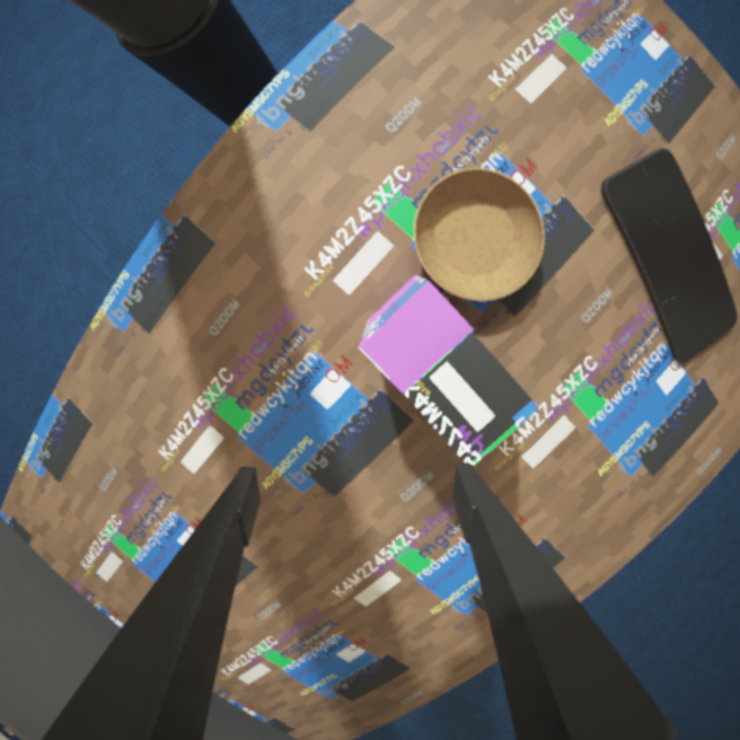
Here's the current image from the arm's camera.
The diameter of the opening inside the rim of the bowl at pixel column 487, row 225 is 8 cm.
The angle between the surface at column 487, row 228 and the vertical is 90 degrees.
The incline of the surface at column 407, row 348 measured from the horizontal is 0 degrees.
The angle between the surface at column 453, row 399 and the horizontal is 16 degrees.
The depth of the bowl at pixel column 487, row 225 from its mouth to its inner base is 2 cm.
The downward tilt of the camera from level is 76 degrees.
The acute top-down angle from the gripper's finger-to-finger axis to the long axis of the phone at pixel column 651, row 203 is 58 degrees.
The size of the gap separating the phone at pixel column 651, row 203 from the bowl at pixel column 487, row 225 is 6 cm.
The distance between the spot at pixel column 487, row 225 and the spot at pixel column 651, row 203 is 13 cm.
